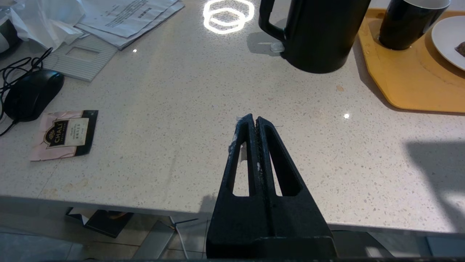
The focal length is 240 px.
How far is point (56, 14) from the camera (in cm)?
51.4
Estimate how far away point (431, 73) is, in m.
0.449
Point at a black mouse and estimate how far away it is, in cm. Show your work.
Location: (34, 90)
Edges: (17, 81), (47, 104)
Apparent size = sqrt((47 - 17)^2 + (104 - 81)^2) = 38 px
True size: about 6.9 cm
Distance from the camera = focal length * true size / apparent size = 240 * 6.9 / 38 = 43.6 cm
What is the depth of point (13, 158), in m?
0.364
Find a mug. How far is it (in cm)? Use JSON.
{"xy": [412, 15], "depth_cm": 41.7}
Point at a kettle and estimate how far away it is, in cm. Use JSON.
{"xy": [318, 33], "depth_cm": 39.4}
